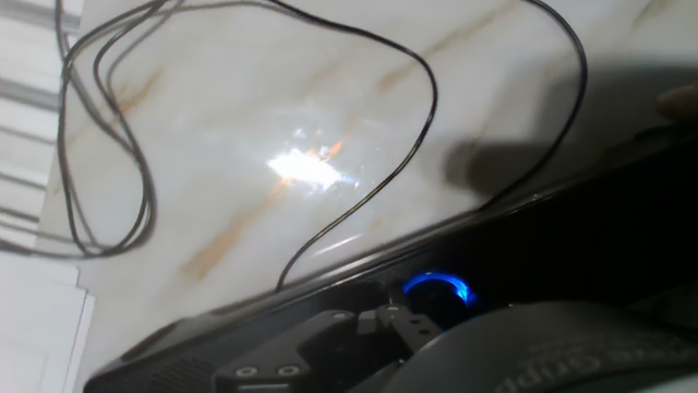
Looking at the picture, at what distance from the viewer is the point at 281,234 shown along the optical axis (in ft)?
0.897

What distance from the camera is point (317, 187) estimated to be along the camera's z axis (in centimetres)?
27.1

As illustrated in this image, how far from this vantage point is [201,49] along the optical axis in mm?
268

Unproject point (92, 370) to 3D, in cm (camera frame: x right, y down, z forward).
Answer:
(-15.0, 9.8, 28.2)

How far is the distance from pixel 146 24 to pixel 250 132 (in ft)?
0.264

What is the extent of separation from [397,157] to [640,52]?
139mm

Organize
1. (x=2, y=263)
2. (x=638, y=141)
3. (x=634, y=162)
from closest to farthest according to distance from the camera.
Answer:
1. (x=634, y=162)
2. (x=638, y=141)
3. (x=2, y=263)

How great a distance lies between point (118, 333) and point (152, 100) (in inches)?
5.19

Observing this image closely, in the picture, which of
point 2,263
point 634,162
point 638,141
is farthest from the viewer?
point 2,263

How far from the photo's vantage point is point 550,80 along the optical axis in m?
0.263

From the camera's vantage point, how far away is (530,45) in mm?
263

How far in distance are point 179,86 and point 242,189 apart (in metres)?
0.065

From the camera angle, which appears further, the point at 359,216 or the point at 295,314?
the point at 359,216

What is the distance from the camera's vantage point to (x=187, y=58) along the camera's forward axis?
26.9cm

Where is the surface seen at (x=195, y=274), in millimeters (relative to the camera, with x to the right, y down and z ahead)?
(-90, 42, 277)

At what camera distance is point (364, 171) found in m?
0.270

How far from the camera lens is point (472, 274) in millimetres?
220

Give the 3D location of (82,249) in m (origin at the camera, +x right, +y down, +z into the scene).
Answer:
(-0.153, 0.028, 0.278)

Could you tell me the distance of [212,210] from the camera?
27.4 centimetres

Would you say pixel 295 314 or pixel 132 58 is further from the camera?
pixel 132 58

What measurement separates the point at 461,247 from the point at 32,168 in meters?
0.238

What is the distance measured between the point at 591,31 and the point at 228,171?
0.208 m

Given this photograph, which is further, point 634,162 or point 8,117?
point 8,117
